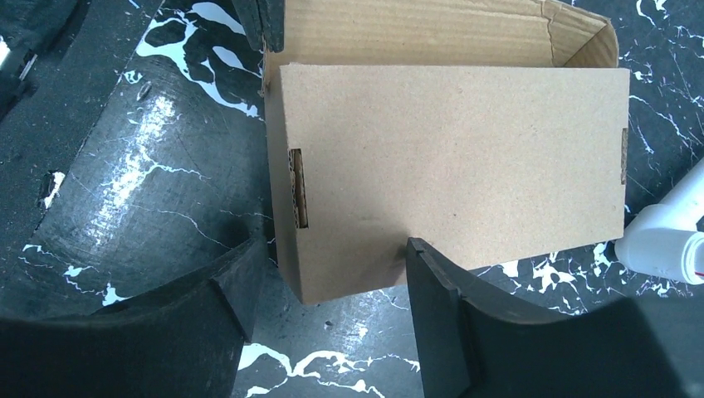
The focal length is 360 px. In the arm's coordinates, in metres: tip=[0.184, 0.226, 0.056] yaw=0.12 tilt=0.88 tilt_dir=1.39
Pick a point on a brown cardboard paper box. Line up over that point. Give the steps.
Brown cardboard paper box: at (443, 149)
Spot straight below the gripper: (333, 245)
Offset right in the picture ≈ 0.045 m
Offset up in the picture ≈ 0.039 m
Picture right, in the arm's axes = (cos(yaw), sin(yaw)) = (cos(0.12), sin(0.12)) = (0.993, 0.120)
Picture up, in the arm's axes = (-sin(yaw), cos(yaw)) = (-0.120, 0.993)
Move = offset right × picture right + offset up × picture up = 0.045 × (0.993, 0.120) + 0.039 × (-0.120, 0.993) = (0.040, 0.044) m
Target = tip + move = (0.184, 0.226) + (0.040, 0.044) = (0.224, 0.270) m
Distance to move = √(0.040² + 0.044²) = 0.059 m
Already lined up (within 0.02 m)? 0.059 ≥ 0.02, so no
